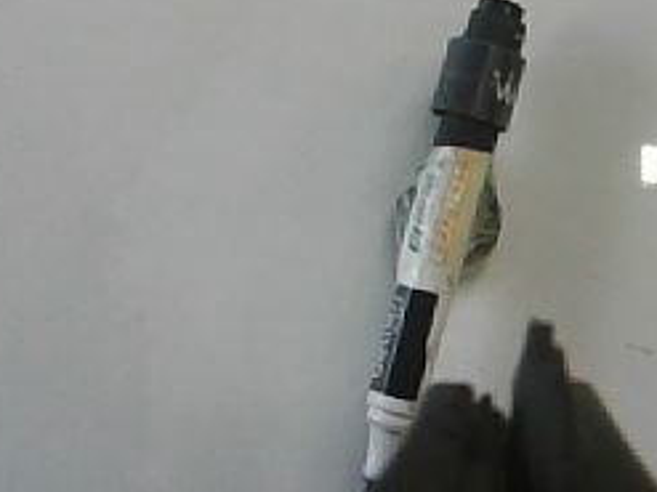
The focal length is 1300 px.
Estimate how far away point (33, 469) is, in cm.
36.6
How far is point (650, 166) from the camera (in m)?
0.367
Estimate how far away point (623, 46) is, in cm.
37.2
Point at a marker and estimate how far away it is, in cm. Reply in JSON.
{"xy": [474, 97], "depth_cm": 34.3}
